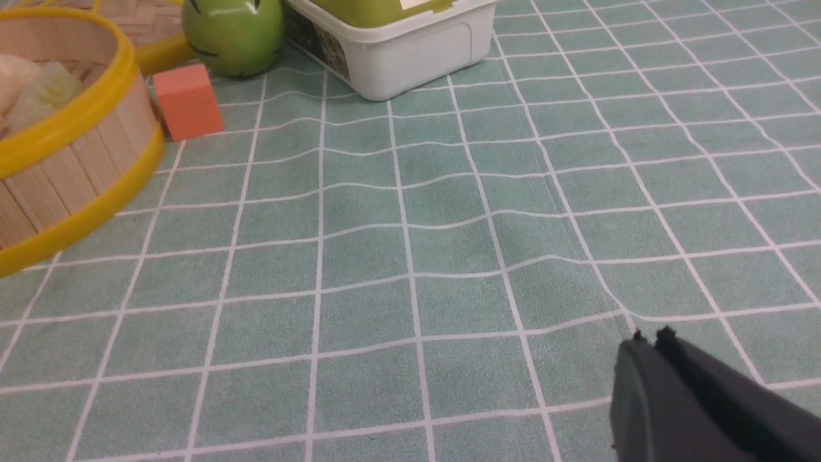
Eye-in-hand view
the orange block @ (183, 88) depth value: 383 mm
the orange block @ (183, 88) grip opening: 35 mm
